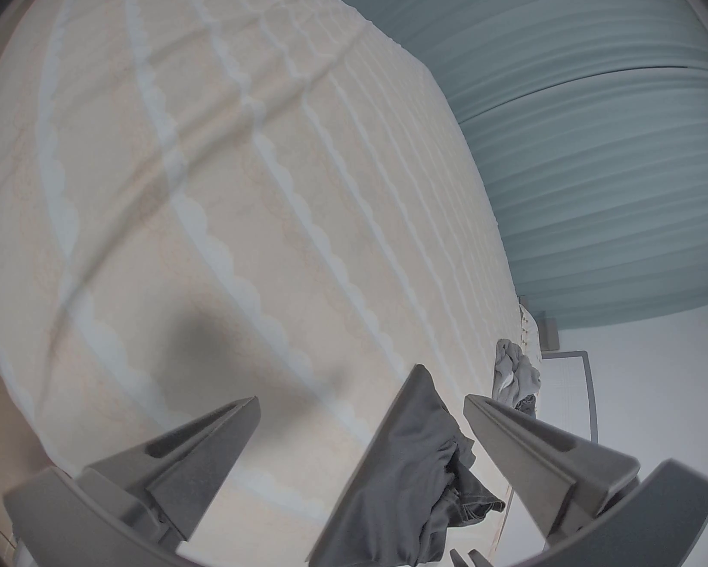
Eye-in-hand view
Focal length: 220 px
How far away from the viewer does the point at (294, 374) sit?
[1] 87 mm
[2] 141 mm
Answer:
[2]
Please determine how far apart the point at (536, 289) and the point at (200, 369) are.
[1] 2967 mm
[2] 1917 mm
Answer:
[2]
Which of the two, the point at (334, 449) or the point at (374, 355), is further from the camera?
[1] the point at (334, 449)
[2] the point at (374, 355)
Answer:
[2]
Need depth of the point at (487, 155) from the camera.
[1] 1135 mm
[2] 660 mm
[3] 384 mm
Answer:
[1]
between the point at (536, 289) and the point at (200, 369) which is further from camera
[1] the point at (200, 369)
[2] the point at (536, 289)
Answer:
[2]
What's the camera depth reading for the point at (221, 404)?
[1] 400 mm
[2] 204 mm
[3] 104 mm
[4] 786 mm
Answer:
[3]
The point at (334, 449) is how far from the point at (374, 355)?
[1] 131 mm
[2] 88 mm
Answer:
[2]
